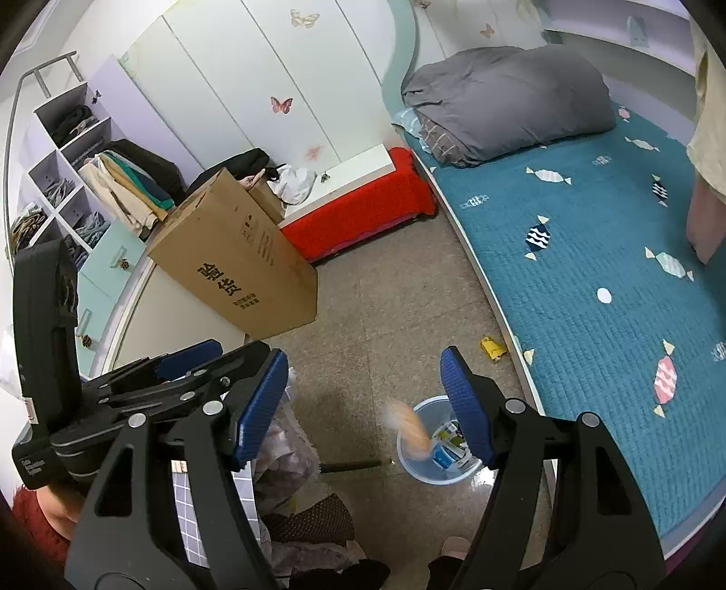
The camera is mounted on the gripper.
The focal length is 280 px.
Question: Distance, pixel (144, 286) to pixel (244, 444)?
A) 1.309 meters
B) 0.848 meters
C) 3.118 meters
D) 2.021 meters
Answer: A) 1.309 meters

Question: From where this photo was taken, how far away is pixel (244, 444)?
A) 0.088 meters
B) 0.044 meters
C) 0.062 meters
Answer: C) 0.062 meters

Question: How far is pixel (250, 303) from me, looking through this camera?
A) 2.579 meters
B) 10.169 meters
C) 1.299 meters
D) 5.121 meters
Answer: C) 1.299 meters

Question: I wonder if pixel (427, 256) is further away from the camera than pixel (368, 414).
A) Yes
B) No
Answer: A) Yes

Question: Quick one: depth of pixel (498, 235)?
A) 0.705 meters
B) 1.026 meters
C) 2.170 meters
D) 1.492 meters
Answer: A) 0.705 meters

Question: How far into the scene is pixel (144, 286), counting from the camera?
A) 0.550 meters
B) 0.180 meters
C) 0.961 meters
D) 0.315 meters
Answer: C) 0.961 meters

